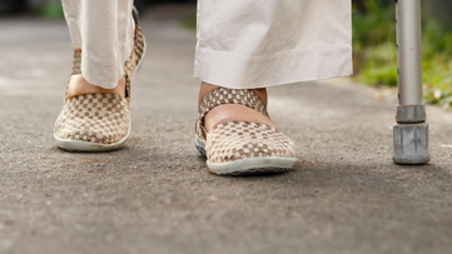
The woven slip-on shoe at (99, 110) less wide than 0.1 ft? Write 1 for yes and 0 for no.
0
